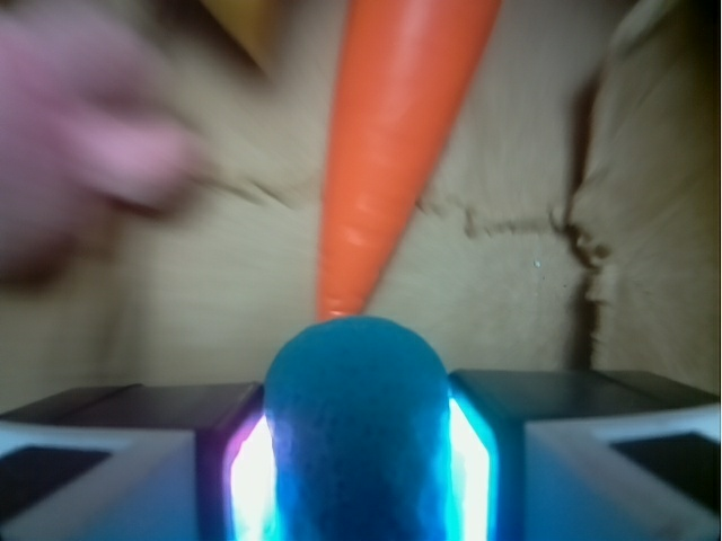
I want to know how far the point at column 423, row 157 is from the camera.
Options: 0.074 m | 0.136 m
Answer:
0.074 m
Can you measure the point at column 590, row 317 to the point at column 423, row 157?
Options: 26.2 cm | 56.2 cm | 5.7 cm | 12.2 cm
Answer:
5.7 cm
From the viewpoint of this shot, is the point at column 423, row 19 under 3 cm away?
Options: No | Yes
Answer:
No
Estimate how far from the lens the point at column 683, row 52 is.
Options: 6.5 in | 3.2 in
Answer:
3.2 in
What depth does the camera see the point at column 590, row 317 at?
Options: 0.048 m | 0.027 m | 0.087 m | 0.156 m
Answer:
0.087 m
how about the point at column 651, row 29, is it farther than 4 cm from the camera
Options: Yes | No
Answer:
Yes
